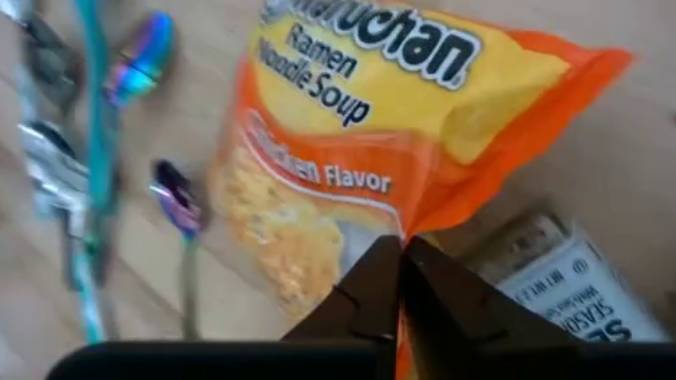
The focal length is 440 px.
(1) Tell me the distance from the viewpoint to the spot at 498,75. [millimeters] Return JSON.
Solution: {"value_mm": 95}
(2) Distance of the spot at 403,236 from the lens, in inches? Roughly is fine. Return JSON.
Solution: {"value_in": 4}
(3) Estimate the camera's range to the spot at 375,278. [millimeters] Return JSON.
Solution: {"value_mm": 79}
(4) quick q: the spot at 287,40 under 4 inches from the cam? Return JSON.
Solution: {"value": false}
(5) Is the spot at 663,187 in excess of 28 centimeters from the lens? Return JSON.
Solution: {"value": false}
